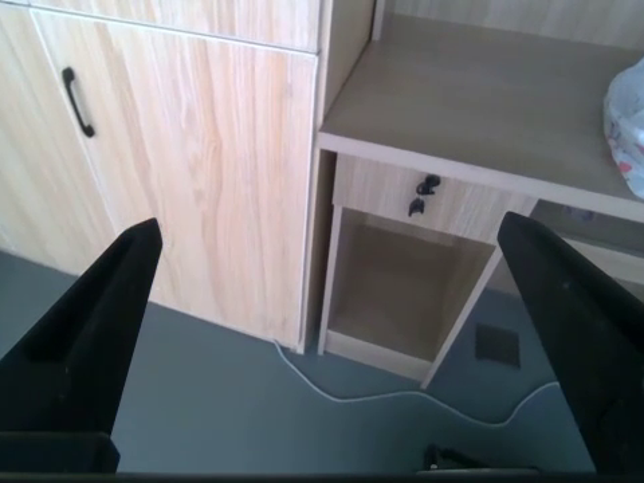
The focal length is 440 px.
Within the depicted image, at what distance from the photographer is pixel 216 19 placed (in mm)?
532

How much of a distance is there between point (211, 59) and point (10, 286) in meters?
0.92

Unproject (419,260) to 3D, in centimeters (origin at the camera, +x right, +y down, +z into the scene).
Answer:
(24.0, 5.1, 113.3)

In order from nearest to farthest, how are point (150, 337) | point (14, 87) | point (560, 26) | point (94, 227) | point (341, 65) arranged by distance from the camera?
point (341, 65)
point (14, 87)
point (560, 26)
point (94, 227)
point (150, 337)

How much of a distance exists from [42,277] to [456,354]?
3.543 ft

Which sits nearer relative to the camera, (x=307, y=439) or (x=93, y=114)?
(x=93, y=114)

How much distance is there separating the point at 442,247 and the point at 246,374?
587mm

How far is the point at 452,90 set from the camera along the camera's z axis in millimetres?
697

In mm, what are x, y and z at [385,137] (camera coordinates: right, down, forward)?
(84, -140, 608)

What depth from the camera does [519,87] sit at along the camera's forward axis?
71.2cm

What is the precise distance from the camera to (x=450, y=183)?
617 mm

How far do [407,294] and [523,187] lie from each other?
526 millimetres

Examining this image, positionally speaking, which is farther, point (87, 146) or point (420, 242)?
point (420, 242)

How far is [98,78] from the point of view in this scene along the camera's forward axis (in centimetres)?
63.1

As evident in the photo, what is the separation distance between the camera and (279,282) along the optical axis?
0.85 m

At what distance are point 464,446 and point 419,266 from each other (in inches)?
16.26

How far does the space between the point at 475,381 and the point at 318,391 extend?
36.4 cm

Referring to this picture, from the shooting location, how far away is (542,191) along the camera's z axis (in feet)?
1.90

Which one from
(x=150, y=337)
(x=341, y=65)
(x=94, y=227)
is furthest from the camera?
(x=150, y=337)

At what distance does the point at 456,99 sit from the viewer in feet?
2.23

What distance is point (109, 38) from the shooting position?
58.2 cm

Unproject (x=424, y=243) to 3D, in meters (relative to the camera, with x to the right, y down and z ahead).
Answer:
(0.261, 0.007, 1.168)

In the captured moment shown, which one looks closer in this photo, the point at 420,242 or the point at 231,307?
the point at 231,307
